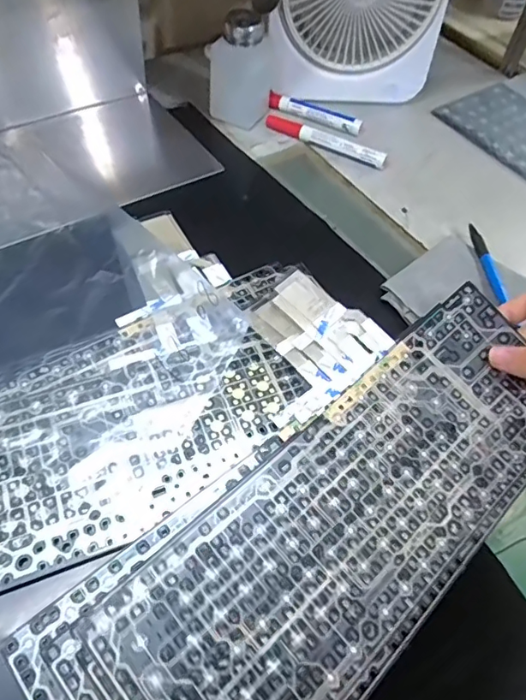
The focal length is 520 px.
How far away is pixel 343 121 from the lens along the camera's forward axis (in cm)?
58.4

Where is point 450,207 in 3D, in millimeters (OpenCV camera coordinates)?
(191, -146, 528)

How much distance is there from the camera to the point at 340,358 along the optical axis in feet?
1.251

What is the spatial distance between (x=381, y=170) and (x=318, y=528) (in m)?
0.398

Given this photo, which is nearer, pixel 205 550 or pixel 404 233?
pixel 205 550

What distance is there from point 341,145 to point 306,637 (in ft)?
1.536

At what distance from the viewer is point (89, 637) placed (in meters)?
0.277

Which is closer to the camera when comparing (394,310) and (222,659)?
(222,659)

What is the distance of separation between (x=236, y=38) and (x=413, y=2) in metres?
0.195

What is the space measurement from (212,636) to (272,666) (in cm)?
3.6

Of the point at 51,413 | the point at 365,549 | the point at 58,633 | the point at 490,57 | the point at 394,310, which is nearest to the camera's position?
the point at 58,633

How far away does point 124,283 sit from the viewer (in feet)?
1.408

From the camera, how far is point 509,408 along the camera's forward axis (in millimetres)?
373

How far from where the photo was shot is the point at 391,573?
0.311 m

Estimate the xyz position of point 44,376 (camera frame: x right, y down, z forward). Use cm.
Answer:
(-15.6, 1.9, 36.8)

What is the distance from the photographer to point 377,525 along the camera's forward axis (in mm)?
326

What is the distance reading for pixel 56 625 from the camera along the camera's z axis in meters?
0.279

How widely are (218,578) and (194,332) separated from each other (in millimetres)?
179

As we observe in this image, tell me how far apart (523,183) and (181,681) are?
56.2 centimetres

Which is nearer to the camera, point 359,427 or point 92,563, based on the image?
point 92,563

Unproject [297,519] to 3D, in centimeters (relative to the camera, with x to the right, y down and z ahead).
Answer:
(2.2, 10.6, 32.3)

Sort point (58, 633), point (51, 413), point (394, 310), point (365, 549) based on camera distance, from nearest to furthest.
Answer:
point (58, 633) < point (365, 549) < point (51, 413) < point (394, 310)

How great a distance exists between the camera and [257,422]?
1.175ft
